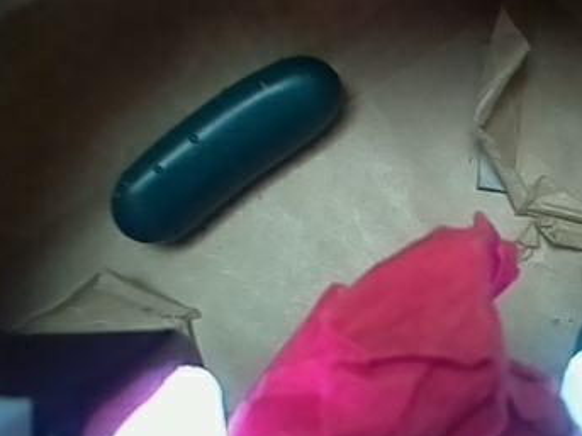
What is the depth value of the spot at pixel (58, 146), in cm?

17 cm

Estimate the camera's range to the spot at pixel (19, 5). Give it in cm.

11 cm

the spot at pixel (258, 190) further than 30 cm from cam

no

